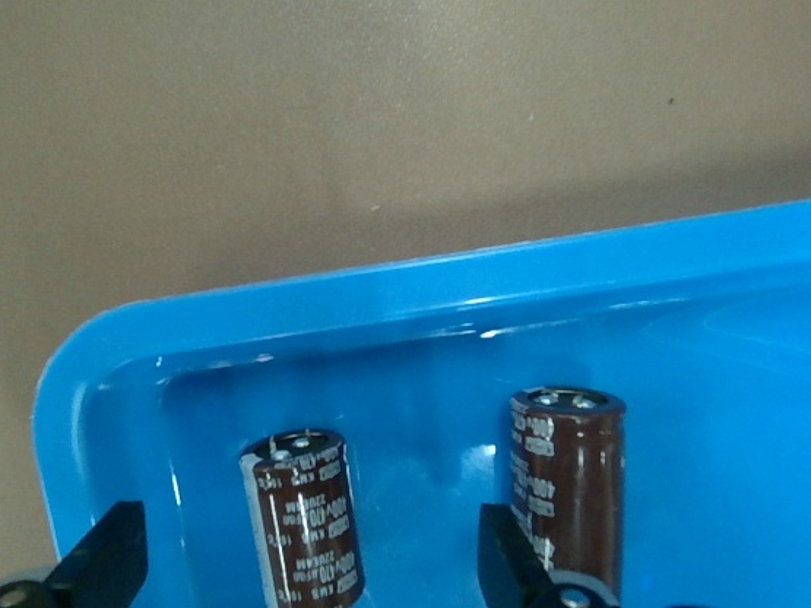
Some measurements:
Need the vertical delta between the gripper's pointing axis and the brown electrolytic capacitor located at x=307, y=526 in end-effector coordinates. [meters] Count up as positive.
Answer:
+0.009
